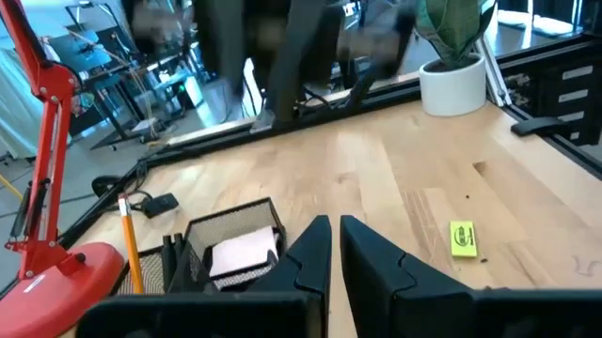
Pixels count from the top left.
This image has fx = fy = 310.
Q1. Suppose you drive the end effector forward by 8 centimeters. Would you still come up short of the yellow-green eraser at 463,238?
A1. yes

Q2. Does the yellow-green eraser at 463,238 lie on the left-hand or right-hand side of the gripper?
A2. right

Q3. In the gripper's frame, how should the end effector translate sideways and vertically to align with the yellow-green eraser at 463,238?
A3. right 13.7 centimeters, down 9.7 centimeters

